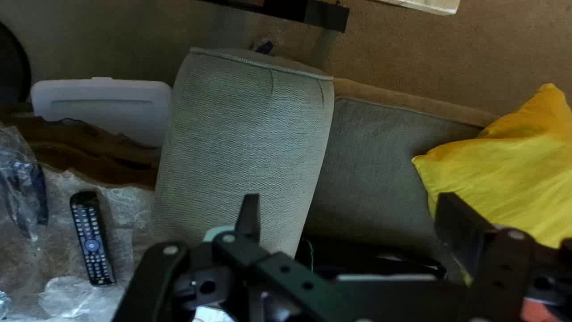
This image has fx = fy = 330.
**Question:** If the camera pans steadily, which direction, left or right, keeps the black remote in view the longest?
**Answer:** left

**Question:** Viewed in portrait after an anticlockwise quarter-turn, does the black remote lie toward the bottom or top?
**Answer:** bottom

